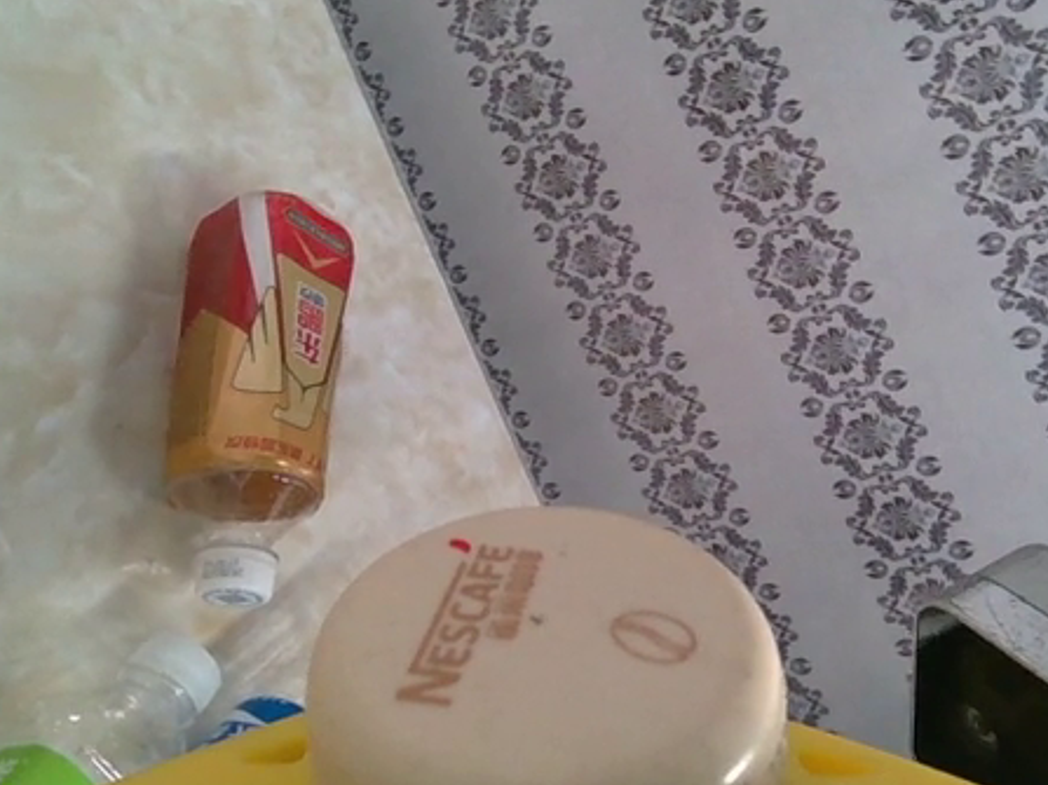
the orange NFC bottle at (270, 258) long side: 182 mm
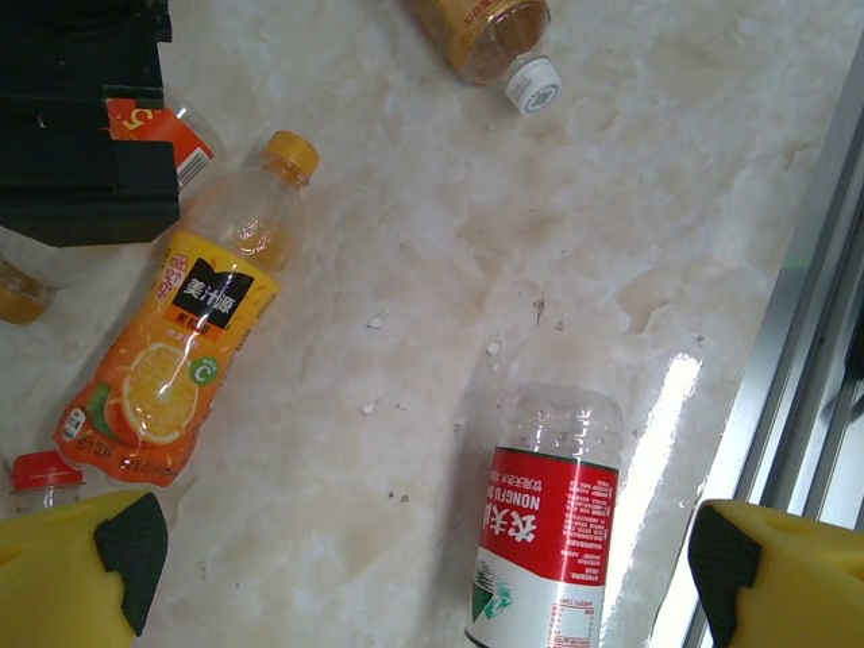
the orange juice bottle at (130, 425) long side: 199 mm
